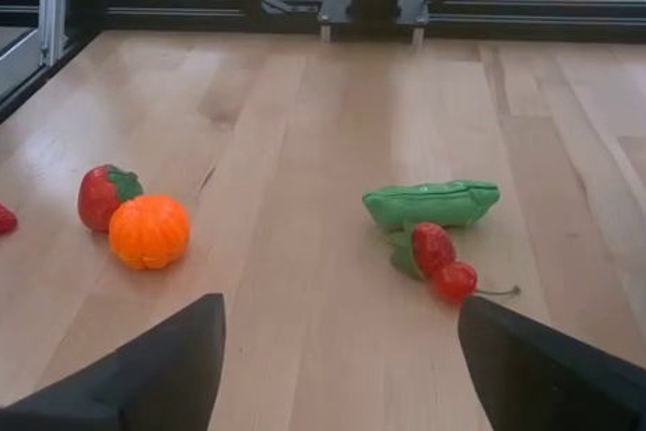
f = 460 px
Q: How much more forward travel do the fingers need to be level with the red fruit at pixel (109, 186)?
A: I'd say 21.1 cm.
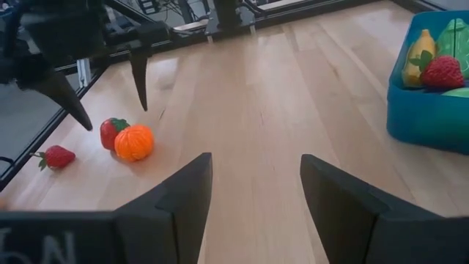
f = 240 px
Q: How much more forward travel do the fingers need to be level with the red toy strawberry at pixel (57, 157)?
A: I'd say 21.6 cm.
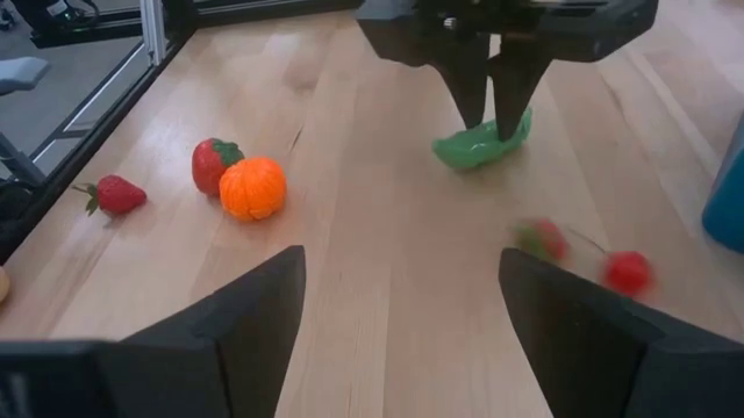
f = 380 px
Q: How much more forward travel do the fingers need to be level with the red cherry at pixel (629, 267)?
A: I'd say 9.5 cm.
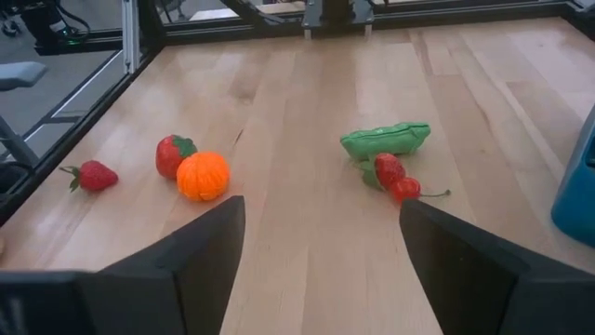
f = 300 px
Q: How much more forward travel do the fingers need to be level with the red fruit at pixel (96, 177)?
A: I'd say 20.8 cm.
